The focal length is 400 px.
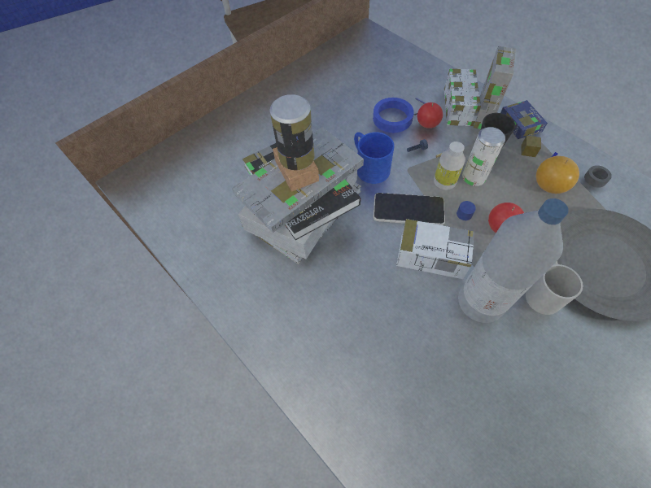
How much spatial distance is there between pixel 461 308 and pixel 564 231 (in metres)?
0.283

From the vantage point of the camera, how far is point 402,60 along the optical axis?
1140mm

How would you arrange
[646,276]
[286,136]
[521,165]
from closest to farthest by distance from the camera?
[286,136] → [646,276] → [521,165]

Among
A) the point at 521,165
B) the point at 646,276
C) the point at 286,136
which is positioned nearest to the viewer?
the point at 286,136

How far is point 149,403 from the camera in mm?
1474

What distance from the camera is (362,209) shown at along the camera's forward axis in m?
0.892

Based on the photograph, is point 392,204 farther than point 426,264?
Yes

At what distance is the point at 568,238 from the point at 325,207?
19.90 inches

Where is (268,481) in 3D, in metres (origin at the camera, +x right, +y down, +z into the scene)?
(-0.187, 0.788, 1.337)

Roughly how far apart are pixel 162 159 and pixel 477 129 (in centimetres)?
77.8

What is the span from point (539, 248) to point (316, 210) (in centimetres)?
38.5

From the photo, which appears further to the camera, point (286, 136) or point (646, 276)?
point (646, 276)

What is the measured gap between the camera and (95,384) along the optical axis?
1.514 m

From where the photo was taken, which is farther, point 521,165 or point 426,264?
point 521,165

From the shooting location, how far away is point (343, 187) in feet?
2.599

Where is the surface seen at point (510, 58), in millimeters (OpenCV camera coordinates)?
(404, -406, 880)

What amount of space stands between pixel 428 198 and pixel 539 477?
0.543 metres

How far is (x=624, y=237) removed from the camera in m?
0.826

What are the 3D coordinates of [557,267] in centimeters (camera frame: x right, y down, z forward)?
(41.9, 4.3, 72.8)

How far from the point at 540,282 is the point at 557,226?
0.232m

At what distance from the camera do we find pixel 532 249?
1.774ft

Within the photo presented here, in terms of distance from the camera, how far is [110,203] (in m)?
1.028

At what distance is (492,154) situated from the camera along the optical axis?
0.819 m
